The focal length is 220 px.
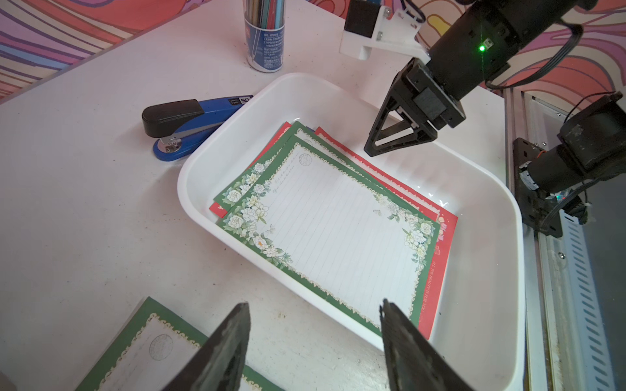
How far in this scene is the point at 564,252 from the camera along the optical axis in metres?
0.34

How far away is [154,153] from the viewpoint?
0.30 m

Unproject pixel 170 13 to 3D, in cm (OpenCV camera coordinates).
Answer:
(-31.2, -36.3, 47.1)

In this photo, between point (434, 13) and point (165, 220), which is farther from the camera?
point (434, 13)

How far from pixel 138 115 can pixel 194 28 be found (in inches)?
9.34

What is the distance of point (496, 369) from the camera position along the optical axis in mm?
191

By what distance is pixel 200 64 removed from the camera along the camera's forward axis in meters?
0.40

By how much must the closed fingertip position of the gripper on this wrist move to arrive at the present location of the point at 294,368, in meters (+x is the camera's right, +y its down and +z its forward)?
(-0.019, 0.110, 0.117)

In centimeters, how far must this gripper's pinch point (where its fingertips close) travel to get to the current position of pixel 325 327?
16.4

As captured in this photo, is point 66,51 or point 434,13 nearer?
point 66,51

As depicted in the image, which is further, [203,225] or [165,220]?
[165,220]

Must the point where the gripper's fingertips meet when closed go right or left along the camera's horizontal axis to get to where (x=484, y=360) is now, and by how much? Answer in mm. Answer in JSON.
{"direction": "right", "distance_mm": 159}

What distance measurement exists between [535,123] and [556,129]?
2.11 inches

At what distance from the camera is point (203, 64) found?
398 millimetres

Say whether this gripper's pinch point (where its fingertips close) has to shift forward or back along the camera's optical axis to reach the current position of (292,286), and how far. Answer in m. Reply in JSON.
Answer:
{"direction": "forward", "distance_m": 0.090}

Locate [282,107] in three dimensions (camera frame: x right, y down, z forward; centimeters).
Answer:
(-4.8, -12.0, 33.0)

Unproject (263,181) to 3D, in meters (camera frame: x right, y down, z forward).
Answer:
(-0.070, -0.013, 0.300)

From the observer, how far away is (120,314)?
21.0cm

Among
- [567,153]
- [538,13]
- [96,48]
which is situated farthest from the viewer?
[96,48]

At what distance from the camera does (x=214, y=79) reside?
38.5cm

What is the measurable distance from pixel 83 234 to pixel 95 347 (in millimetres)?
110

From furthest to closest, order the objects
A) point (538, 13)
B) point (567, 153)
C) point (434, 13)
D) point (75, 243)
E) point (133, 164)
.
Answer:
point (434, 13) → point (567, 153) → point (133, 164) → point (75, 243) → point (538, 13)

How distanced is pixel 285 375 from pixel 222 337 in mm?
181

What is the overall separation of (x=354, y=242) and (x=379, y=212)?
0.06m

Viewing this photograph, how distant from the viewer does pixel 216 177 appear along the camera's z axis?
26.1cm

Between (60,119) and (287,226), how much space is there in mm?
336

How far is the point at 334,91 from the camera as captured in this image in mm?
322
